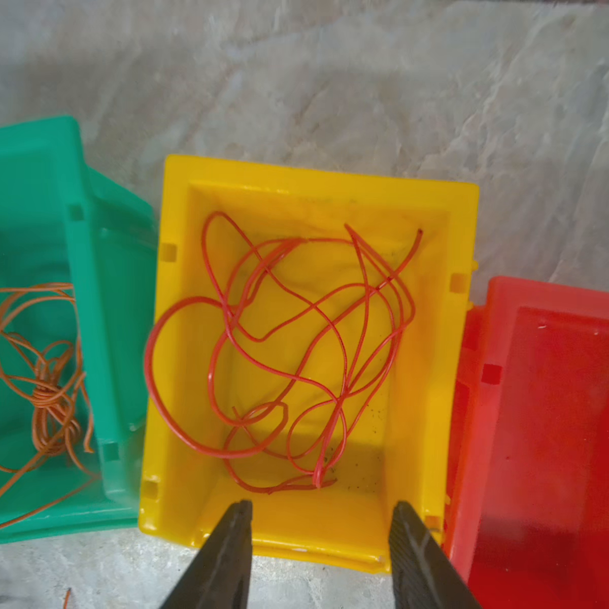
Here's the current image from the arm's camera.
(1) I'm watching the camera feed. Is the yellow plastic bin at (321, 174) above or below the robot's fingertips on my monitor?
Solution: Above.
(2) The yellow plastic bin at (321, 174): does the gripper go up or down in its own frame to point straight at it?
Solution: Up.
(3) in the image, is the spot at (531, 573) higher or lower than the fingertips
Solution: Lower.
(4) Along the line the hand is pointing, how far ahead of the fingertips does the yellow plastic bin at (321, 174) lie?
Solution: 0.077 m.
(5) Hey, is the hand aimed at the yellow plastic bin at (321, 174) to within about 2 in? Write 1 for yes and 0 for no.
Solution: 0
